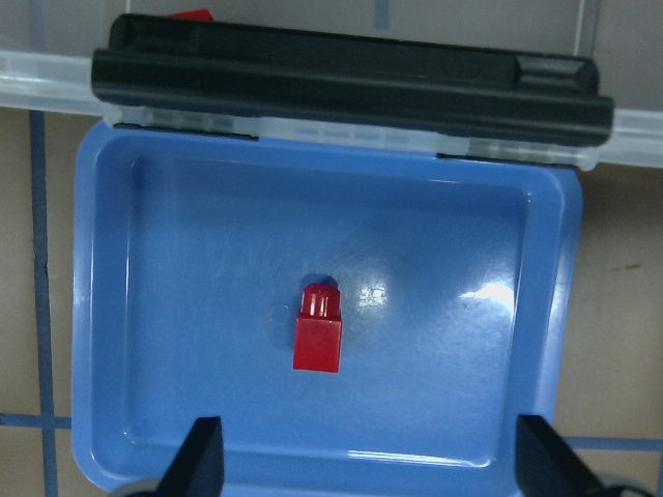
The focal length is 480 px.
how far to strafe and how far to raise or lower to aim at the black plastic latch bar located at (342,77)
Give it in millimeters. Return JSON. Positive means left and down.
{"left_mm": 10, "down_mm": -116}
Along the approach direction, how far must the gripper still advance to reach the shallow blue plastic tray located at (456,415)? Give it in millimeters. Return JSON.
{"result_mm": 192}
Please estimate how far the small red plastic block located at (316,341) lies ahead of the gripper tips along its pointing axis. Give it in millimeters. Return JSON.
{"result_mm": 157}
